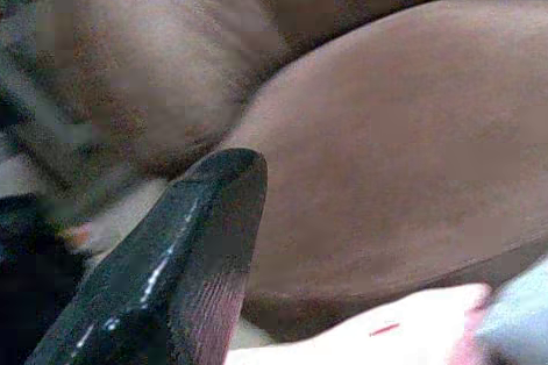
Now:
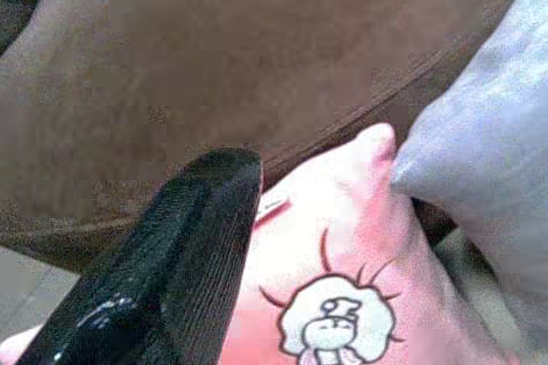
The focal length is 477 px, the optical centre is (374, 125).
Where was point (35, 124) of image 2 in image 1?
hidden
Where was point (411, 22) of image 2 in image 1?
[516, 208]
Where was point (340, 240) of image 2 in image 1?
[433, 359]
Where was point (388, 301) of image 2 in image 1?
out of view
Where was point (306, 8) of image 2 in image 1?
[442, 178]
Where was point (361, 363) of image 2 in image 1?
out of view
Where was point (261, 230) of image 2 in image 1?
[381, 335]
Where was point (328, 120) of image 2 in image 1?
[442, 266]
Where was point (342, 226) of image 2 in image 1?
[437, 349]
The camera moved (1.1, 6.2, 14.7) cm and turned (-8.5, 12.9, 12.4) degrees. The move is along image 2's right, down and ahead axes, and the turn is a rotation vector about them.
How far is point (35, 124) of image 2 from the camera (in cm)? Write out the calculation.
Match in image 1: hidden, so can't triangulate
Depth ~ 37.4 cm
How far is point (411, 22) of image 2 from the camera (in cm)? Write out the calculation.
Match in image 1: (516, 208)
Lens distortion: small
With the camera's turn undone = (516, 208) rotated by (8.5, -12.9, -12.4) degrees = (411, 115)
Disparity in y = 115 - 22 = 93 px
Pixels from centre = 115 - 125 = -10 px
Depth = (focal length * move down - pixels from centre * move ahead) / disparity = (477 * 6.2 - (-10) * 14.7) / 93 = (2957.4 - (-147)) / 93 = 3104.4 / 93 = 33.4 cm
